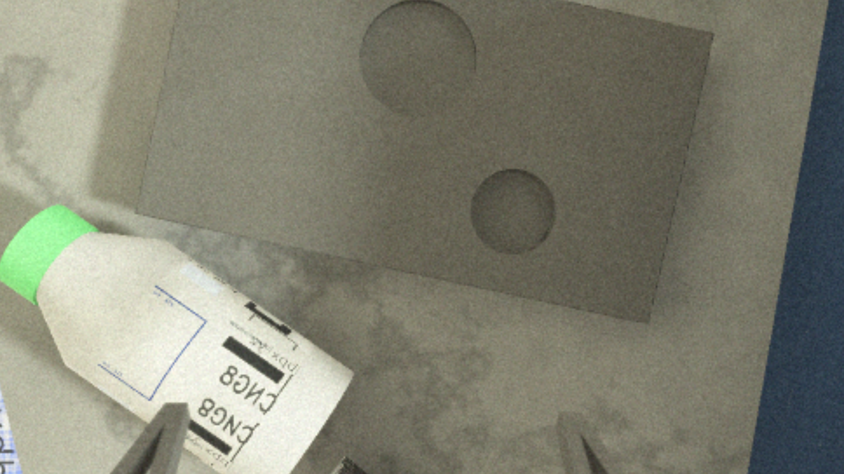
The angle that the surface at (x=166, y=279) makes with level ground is 48°.
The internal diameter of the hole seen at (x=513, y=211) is 28 millimeters.
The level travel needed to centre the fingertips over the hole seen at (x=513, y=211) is 62 millimeters.
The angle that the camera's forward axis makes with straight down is 3°.
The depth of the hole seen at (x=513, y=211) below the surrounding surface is 8 millimeters.
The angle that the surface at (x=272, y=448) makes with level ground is 7°.
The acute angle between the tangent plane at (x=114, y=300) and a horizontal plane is 14°.
